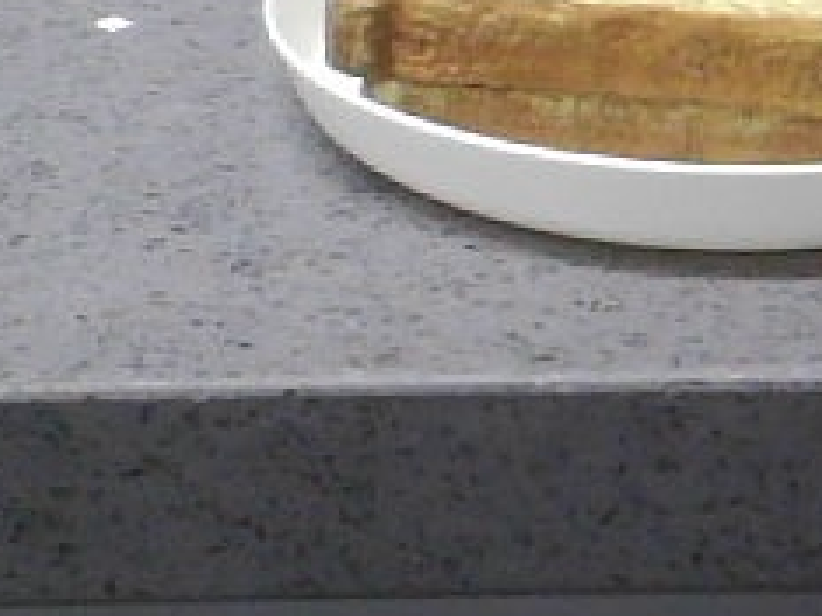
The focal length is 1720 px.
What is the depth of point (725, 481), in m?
0.267
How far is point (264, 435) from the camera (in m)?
0.262
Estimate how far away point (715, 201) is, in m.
0.281
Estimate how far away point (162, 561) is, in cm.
27.1
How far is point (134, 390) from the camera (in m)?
0.261
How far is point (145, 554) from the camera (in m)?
0.270
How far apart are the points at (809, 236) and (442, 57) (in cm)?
7.4
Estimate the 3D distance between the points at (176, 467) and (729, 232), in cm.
9.6
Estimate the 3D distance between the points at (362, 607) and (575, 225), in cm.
7.7
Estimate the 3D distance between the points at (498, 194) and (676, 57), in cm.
3.9
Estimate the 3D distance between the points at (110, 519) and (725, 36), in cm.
12.8
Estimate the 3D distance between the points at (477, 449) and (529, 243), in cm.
4.7
